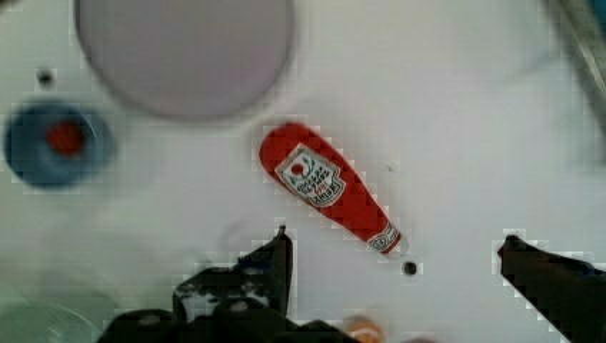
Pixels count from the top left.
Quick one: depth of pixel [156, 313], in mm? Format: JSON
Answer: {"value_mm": 97}
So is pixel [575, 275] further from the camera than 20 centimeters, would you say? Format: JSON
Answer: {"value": false}
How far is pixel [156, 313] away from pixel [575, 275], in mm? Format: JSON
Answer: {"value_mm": 114}
